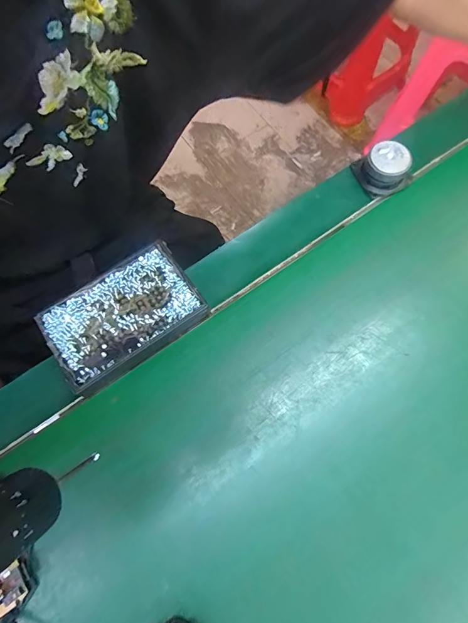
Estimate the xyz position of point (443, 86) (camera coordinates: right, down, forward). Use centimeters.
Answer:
(80.0, -86.0, 136.8)

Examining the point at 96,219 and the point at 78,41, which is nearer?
the point at 78,41

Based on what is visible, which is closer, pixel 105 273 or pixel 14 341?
pixel 105 273

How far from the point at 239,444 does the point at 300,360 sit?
9.3 centimetres

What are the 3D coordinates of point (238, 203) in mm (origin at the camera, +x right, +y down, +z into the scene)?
(14, -373, 1236)

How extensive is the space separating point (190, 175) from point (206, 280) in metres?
1.031

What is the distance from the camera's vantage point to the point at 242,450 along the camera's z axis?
0.312 meters

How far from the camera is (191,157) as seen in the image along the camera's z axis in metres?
1.281

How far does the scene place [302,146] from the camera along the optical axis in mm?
1311

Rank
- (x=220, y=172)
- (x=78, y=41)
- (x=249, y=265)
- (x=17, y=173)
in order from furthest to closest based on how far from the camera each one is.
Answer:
1. (x=220, y=172)
2. (x=249, y=265)
3. (x=17, y=173)
4. (x=78, y=41)

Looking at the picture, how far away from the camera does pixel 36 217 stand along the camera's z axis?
332mm

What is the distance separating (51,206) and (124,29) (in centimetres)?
16.4

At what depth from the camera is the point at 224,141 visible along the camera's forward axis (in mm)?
1313

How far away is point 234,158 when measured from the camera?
129.1cm

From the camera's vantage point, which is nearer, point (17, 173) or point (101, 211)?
point (17, 173)

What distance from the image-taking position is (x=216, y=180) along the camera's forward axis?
1.266 m

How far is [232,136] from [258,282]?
1134mm

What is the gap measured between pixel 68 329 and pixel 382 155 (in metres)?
0.357

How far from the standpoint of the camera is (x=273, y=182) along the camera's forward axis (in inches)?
49.70

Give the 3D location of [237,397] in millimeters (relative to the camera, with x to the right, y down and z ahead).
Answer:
(3, 79, 329)

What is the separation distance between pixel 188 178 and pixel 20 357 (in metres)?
1.002

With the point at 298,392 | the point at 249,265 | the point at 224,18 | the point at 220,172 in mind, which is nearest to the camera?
the point at 224,18

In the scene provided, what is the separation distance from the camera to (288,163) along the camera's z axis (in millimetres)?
1288
